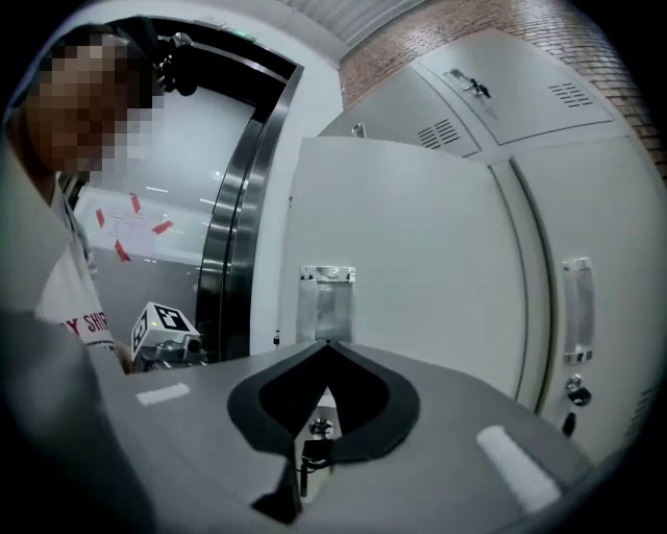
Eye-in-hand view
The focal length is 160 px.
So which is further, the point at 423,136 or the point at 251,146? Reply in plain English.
Ranking the point at 423,136 and the point at 251,146 by depth, the farther comes out as the point at 251,146.
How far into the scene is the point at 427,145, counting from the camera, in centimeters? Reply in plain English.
In this image, the depth of the point at 427,145 is roughly 22.0 centimetres.
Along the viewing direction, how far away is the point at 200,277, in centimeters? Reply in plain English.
From where the picture was taken, the point at 200,277 is about 53.2 centimetres away.
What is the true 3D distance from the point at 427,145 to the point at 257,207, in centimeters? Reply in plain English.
The point at 427,145 and the point at 257,207 sit about 54.7 centimetres from each other.
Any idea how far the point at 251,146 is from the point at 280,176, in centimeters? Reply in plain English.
Between the point at 251,146 and the point at 280,176, the distance is 40.0 centimetres.
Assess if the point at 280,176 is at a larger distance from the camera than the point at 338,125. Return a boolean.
True
